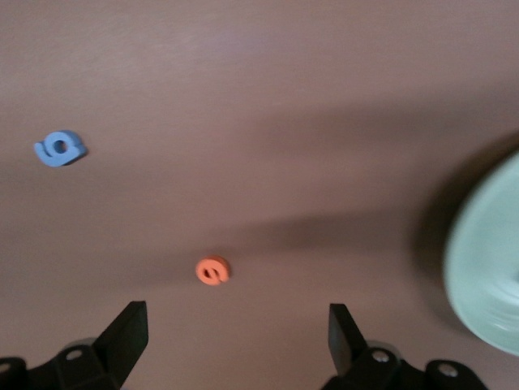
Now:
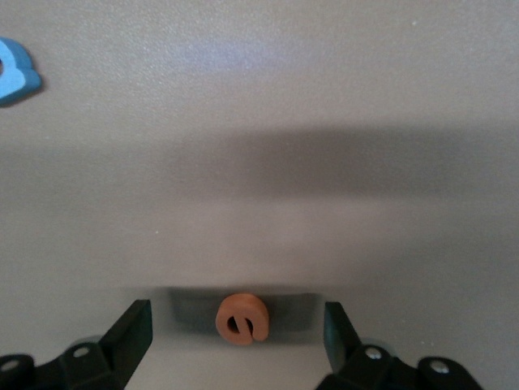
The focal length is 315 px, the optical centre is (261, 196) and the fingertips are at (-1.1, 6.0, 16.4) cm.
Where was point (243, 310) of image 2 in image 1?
[212, 265]
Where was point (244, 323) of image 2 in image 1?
[213, 272]
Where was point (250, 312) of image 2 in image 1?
[216, 266]
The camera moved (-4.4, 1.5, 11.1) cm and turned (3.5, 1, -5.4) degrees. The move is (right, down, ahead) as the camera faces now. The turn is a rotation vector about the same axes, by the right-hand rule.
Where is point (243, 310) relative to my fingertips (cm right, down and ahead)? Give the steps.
In image 1: (212, 265)
Lens distortion: small
With the camera's turn undone = (212, 265) rotated by (-3.5, -1, 5.4) degrees = (198, 280)
Shift in x = 198 − 243 = -45 px
Pixels from centre = 198 − 261 = -63 px
Depth = (focal length × move right − pixels from centre × move ahead) / shift = (315 × (-4.4) − (-63) × 11.1) / (-45) = (-1386 − (-699.3)) / (-45) = -686.7 / (-45) = 15.3 cm
Right of the camera = (x − centre x) × depth / focal length = (243 − 261) × 15.3 / 315 = -0.9 cm
Down from the camera = (y − centre y) × depth / focal length = (310 − 196) × 15.3 / 315 = 5.5 cm
From the fingertips = (right, down, depth) − fingertips = (-0.9, 5.5, 15.3) − (-1.1, 6.0, 16.4) = (0.2, -0.5, -1.1) cm
Between the fingers? yes
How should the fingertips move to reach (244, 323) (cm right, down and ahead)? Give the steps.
In image 1: (213, 272)
Lens distortion: small
With the camera's turn undone = (213, 272) rotated by (-3.5, -1, 5.4) degrees = (199, 288)
Shift in x = 199 − 244 = -45 px
Pixels from centre = 199 − 261 = -62 px
Depth = (focal length × move right − pixels from centre × move ahead) / shift = (315 × (-4.4) − (-62) × 11.1) / (-45) = (-1386 − (-688.2)) / (-45) = -697.8 / (-45) = 15.5 cm
Right of the camera = (x − centre x) × depth / focal length = (244 − 261) × 15.5 / 315 = -0.8 cm
Down from the camera = (y − centre y) × depth / focal length = (323 − 196) × 15.5 / 315 = 6.2 cm
From the fingertips = (right, down, depth) − fingertips = (-0.8, 6.2, 15.5) − (-1.1, 6.0, 16.4) = (0.3, 0.2, -0.9) cm
Between the fingers? yes
